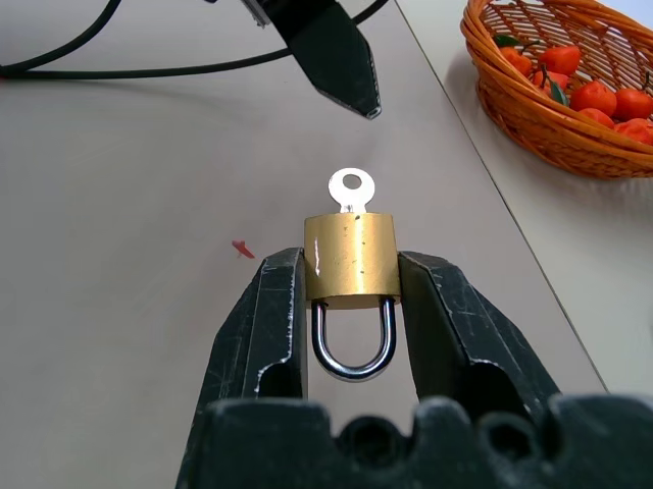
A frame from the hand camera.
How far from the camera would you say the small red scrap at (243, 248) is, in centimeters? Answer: ~23.6 centimeters
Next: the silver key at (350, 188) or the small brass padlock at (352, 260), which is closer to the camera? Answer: the small brass padlock
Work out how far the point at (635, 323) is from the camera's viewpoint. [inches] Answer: ~11.7 inches
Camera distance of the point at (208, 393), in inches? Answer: ~2.5 inches
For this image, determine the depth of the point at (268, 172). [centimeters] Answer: ~27.5 centimeters
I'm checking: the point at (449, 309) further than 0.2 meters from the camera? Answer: no
